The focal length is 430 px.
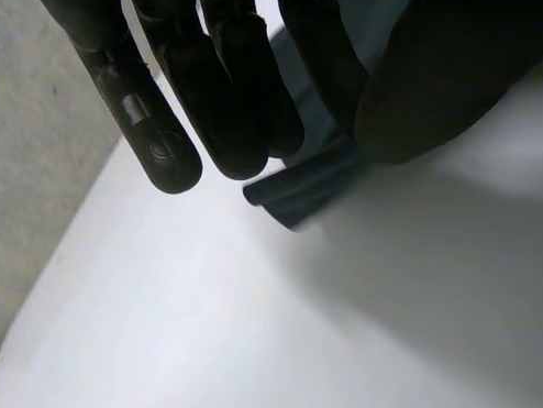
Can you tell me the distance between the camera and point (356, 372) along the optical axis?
6.71 inches

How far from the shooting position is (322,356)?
185 mm

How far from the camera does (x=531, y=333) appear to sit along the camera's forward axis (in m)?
0.131

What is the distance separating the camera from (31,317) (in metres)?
0.542

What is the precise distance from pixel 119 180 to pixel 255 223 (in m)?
0.309

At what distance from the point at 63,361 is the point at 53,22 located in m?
0.392

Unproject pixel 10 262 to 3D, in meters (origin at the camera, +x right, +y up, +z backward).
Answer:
(-0.340, -0.076, -0.575)

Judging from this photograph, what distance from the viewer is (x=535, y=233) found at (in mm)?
140

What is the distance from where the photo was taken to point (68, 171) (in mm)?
580

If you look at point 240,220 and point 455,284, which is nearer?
point 455,284

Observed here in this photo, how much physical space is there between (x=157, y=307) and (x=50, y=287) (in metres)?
0.296

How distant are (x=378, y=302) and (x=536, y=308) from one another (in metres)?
0.059

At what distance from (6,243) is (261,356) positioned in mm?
489

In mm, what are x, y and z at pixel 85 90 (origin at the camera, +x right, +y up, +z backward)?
(-243, 148, -563)

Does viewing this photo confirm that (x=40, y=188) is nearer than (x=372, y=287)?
No

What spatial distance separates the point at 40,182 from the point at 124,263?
257mm

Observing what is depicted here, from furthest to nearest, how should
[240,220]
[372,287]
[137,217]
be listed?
[137,217] → [240,220] → [372,287]

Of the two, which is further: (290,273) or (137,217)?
(137,217)

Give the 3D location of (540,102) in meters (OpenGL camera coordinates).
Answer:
(0.100, 0.038, -0.155)

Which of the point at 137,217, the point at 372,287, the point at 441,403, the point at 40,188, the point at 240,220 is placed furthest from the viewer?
the point at 40,188

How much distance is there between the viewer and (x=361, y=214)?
201 mm

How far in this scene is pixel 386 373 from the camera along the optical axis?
16.1 centimetres

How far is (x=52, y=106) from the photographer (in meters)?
0.550
